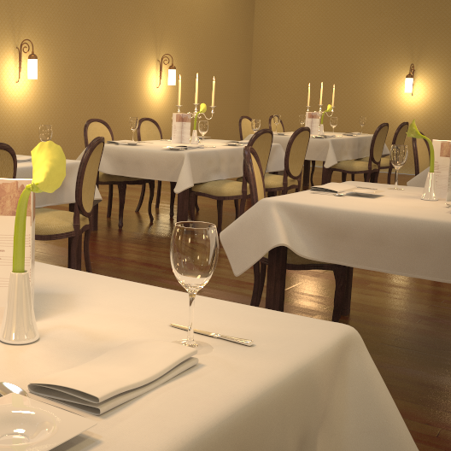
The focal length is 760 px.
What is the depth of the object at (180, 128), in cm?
691.5
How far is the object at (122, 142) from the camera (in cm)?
675.8
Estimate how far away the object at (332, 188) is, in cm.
382.1
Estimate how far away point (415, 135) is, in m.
3.487
